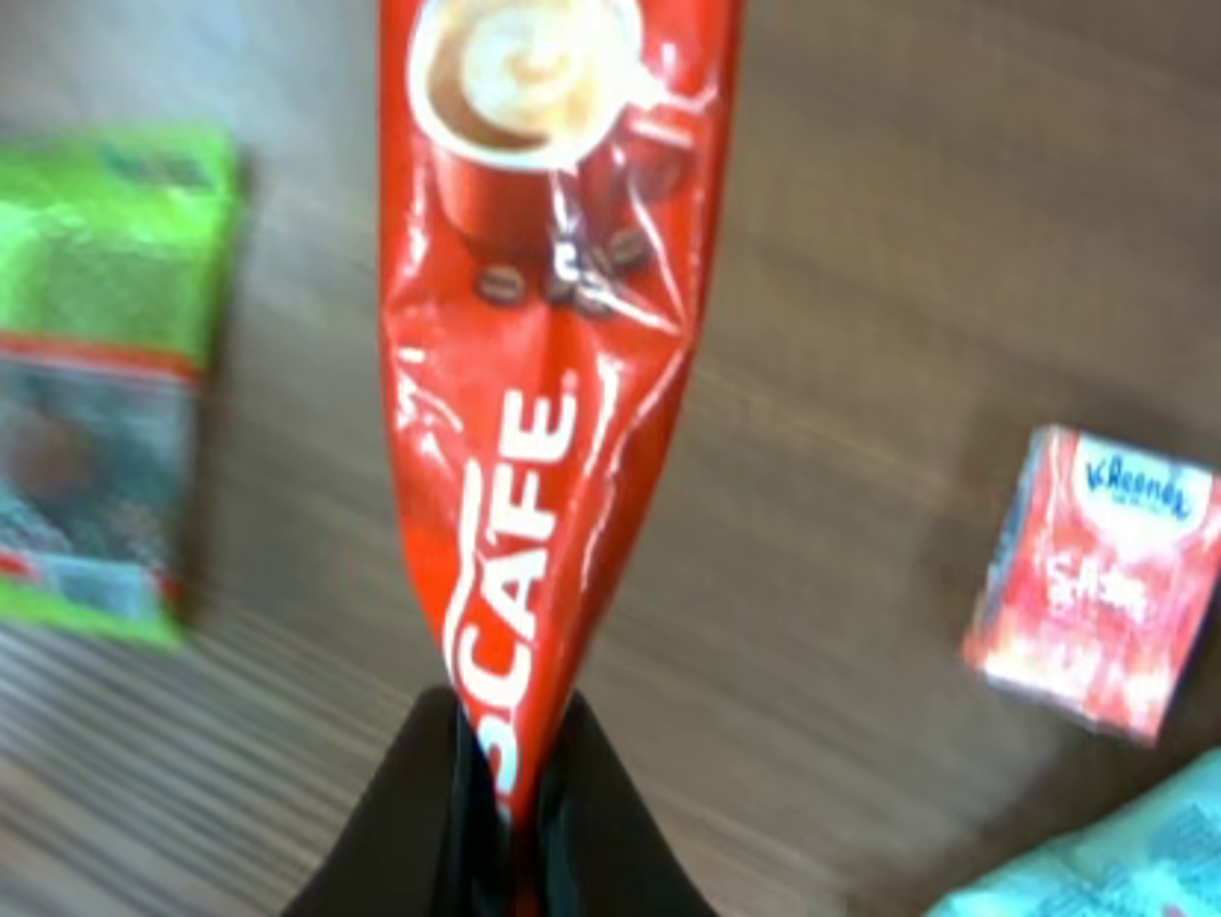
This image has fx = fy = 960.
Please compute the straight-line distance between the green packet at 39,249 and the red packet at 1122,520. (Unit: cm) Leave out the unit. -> 36.4
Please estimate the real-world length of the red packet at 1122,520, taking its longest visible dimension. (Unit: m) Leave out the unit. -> 0.075
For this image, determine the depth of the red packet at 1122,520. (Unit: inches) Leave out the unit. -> 10.4
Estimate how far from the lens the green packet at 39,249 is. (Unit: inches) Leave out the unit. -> 13.8
